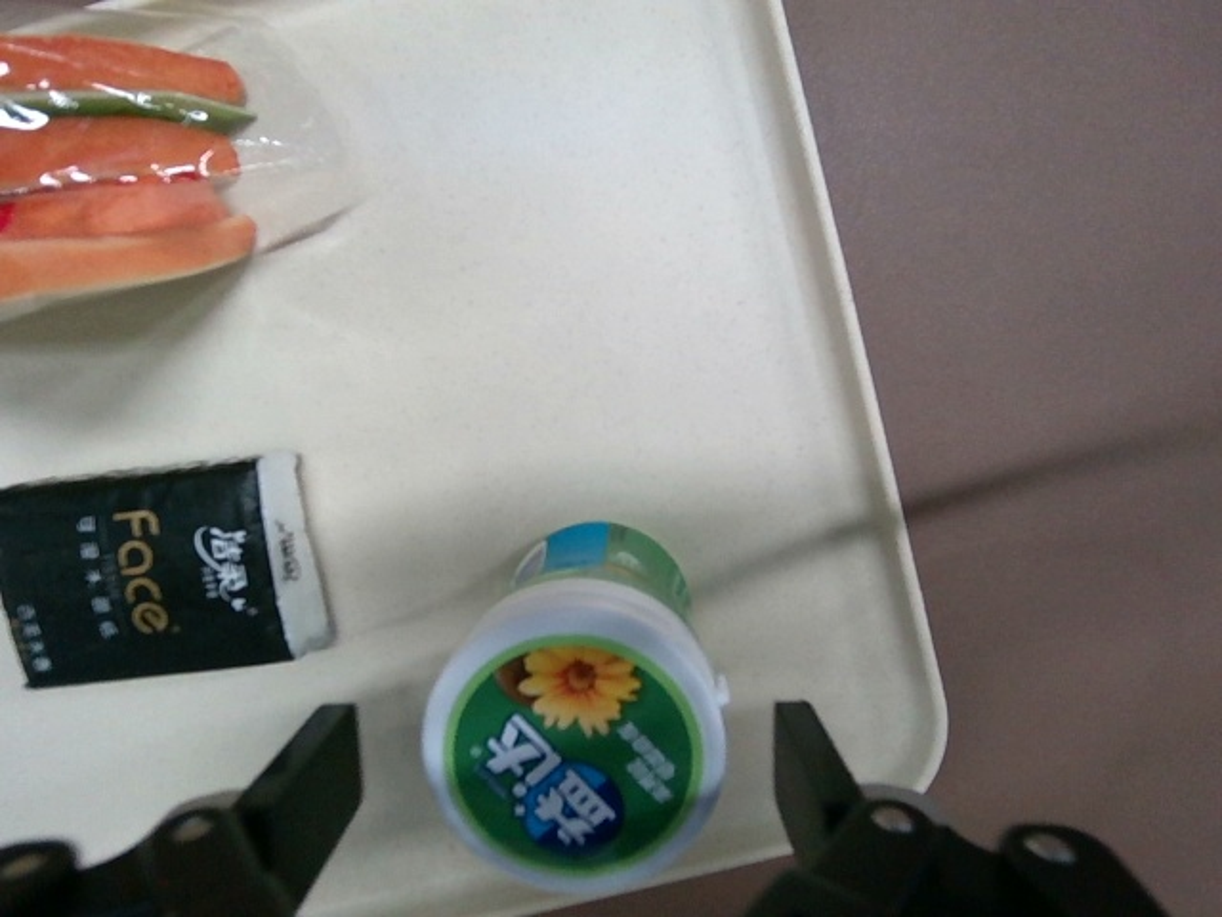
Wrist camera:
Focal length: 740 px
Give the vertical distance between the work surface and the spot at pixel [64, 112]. Approximately 2.0 inches.
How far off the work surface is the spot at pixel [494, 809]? Approximately 3.4 inches.
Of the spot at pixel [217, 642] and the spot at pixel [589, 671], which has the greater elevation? The spot at pixel [589, 671].
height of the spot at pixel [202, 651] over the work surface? Approximately 1.1 inches.
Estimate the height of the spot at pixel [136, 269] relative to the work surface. Approximately 1.6 inches.
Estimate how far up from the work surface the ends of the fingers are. Approximately 2.3 inches.
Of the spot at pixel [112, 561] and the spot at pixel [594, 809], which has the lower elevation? The spot at pixel [112, 561].
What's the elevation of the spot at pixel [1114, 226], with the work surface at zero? Approximately 0.0 inches.
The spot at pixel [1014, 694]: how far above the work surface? Approximately 0.0 inches.
